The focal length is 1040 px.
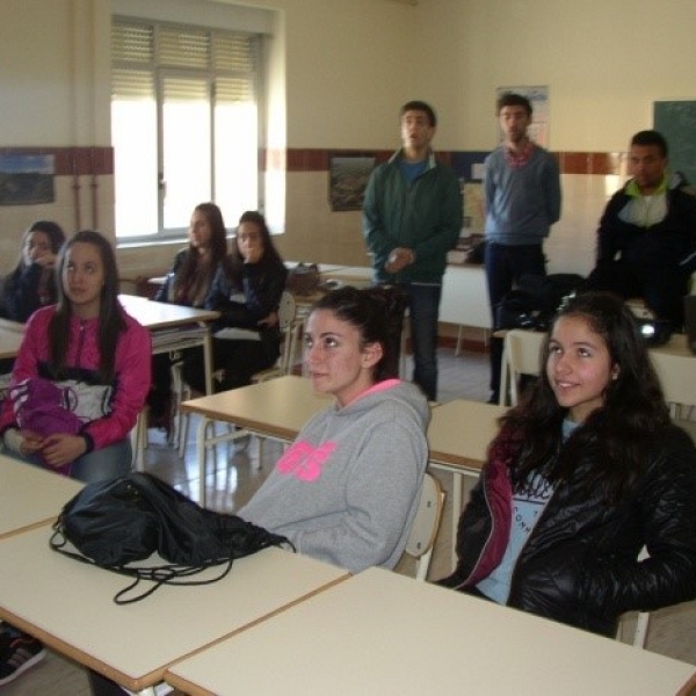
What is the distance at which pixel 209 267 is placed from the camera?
5.48 meters

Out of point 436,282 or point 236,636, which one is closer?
point 236,636

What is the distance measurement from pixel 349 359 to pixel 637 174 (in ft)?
10.4

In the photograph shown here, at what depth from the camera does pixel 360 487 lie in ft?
7.21

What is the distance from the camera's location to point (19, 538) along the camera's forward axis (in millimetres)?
2188

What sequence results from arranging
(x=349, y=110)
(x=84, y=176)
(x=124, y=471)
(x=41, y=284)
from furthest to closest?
(x=349, y=110) > (x=84, y=176) > (x=41, y=284) > (x=124, y=471)

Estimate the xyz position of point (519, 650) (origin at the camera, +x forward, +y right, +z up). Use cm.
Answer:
(167, 28, -49)

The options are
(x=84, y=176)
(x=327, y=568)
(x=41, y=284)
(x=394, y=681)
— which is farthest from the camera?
(x=84, y=176)

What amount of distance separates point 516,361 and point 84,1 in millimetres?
3527

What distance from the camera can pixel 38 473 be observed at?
2.67 m

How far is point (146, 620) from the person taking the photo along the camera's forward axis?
1.78 m

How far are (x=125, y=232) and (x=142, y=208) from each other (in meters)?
0.22

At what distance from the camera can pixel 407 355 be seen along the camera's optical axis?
780cm

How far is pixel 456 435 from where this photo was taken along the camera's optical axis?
123 inches

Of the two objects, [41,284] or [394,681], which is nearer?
[394,681]

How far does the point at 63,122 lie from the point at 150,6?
105 cm

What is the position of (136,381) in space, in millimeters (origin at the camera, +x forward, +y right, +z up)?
(3398, -694, -108)

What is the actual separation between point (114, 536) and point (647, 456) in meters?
1.06

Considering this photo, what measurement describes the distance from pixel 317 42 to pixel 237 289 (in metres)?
3.06

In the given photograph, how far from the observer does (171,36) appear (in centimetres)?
688

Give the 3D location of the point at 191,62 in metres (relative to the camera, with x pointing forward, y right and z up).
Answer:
(7.07, -1.06, 1.95)

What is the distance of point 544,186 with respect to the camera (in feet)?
19.0

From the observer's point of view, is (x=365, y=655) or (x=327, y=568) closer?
(x=365, y=655)
